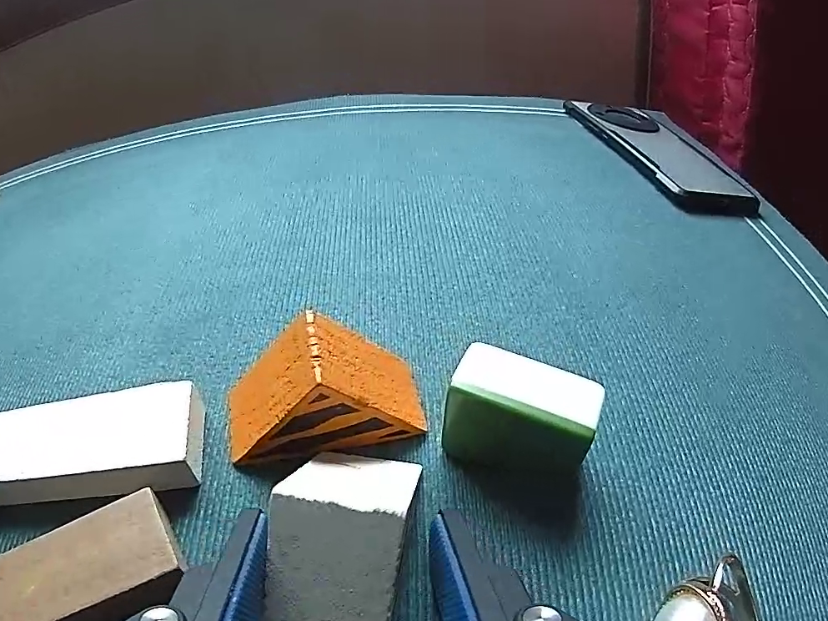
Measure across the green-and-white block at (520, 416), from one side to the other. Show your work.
Physical span ≈ 3.0 cm
Edge pixels: (507, 466), (535, 360)
Span in pixels = √((535 - 507)² + (466 - 360)²) = 110 px
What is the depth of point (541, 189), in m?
0.253
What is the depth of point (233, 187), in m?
0.272
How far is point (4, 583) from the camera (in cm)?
11.2
